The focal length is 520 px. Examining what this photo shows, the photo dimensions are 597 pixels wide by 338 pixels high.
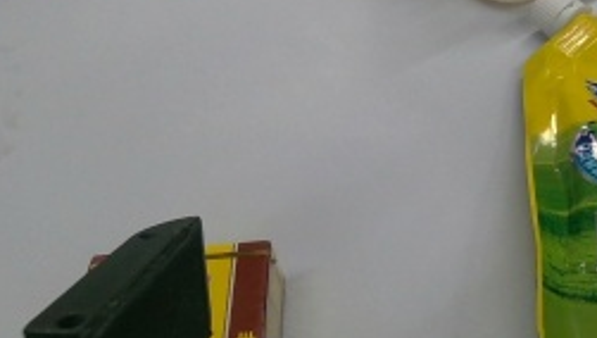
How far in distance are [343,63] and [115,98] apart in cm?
11.4

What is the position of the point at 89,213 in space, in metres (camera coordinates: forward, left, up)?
(0.221, 0.084, -0.018)

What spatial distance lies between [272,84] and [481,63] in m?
0.103

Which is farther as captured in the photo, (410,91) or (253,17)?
(253,17)

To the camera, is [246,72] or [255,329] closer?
[255,329]

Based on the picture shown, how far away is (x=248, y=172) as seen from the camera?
0.222 metres

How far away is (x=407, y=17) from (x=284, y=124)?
101 millimetres

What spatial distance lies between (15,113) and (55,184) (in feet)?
0.208

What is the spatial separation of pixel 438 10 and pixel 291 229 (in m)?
0.161

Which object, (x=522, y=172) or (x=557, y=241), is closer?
(x=557, y=241)

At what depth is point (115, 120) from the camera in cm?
26.1

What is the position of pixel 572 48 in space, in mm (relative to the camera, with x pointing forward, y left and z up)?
(226, -125, 55)

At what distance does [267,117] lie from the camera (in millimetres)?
245

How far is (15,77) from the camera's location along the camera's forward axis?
0.299m

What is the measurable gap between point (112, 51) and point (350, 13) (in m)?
0.132

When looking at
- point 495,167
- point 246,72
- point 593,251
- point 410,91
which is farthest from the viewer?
point 246,72

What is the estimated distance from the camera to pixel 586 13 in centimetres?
23.3

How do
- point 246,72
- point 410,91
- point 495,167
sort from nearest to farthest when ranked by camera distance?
point 495,167 < point 410,91 < point 246,72

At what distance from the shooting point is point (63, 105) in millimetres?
275

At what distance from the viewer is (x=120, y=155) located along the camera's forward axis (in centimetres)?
24.3

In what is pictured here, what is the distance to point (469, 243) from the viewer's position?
17.9 centimetres

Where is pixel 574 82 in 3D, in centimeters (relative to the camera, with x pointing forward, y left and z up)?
(20.7, -11.6, 3.7)

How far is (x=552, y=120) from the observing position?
192 millimetres
